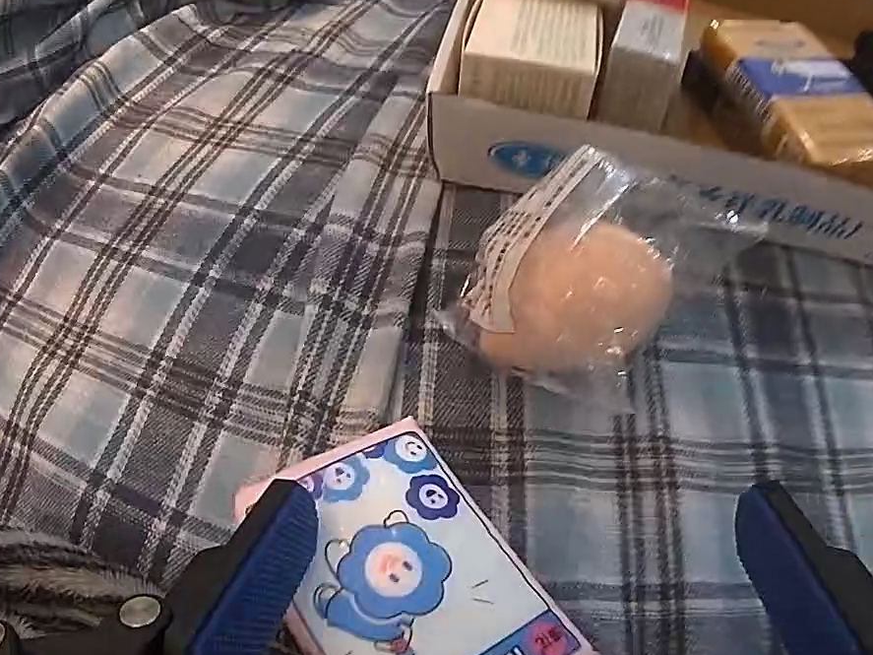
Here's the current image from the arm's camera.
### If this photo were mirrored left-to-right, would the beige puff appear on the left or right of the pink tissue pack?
Left

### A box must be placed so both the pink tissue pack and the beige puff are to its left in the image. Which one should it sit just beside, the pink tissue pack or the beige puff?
The beige puff

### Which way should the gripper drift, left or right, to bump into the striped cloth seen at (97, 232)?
Left

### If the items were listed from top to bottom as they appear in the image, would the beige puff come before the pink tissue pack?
Yes

